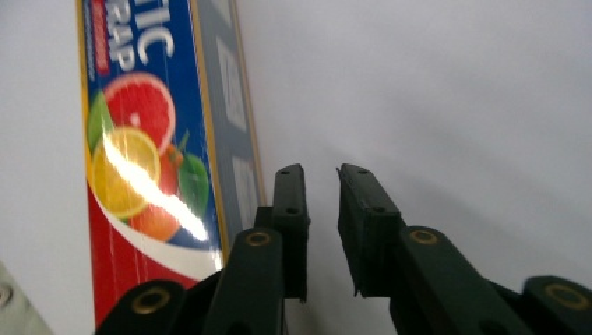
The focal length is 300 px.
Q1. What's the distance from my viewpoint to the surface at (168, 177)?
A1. 11.7 centimetres

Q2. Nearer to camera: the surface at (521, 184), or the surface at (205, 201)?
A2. the surface at (205, 201)

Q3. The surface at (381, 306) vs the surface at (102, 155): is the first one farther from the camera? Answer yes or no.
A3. yes

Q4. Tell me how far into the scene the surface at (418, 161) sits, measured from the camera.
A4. 15.3 centimetres

